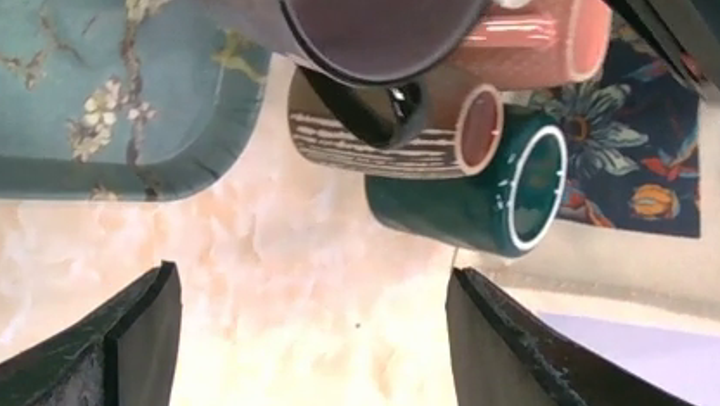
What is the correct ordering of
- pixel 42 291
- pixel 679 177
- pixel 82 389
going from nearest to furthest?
pixel 82 389, pixel 42 291, pixel 679 177

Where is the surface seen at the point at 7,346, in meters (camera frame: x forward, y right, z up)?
(0.269, -0.128, -0.052)

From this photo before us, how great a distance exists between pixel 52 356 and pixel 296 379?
13.06 inches

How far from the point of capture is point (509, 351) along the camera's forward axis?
0.331 feet

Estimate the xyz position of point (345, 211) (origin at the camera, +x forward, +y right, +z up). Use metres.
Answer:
(0.419, -0.009, -0.005)

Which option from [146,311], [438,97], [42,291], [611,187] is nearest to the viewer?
[146,311]

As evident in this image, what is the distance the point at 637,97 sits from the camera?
1.464 feet

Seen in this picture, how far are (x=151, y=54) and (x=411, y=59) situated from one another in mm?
110

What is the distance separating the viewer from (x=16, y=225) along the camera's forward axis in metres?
0.26

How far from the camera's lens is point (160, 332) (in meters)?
0.13

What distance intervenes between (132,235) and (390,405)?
0.27m

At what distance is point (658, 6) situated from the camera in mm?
171

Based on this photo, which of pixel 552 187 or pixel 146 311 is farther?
pixel 552 187

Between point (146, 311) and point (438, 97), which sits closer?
point (146, 311)

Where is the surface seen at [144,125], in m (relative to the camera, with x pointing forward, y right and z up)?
(0.288, -0.084, 0.030)

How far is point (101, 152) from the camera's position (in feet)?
0.90

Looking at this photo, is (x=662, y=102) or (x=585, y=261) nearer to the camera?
(x=662, y=102)

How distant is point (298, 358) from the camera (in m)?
0.41

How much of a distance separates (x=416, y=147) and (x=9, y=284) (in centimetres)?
17.2

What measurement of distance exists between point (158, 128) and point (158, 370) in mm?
182

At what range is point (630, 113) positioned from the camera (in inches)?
17.68

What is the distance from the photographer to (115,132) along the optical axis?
0.914 ft

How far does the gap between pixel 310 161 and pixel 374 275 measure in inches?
4.34
